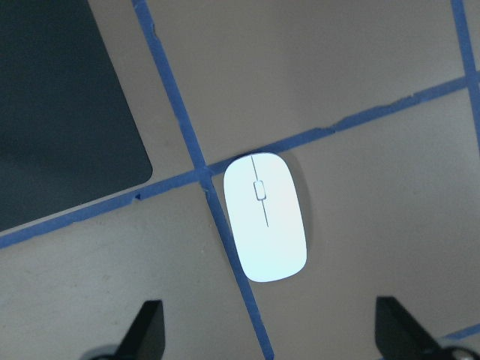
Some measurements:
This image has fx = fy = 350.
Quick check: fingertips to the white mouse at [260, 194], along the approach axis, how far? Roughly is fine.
about 13 centimetres
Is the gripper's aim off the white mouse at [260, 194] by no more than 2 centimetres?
no
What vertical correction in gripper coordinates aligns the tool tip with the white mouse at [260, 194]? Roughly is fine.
up 3 centimetres
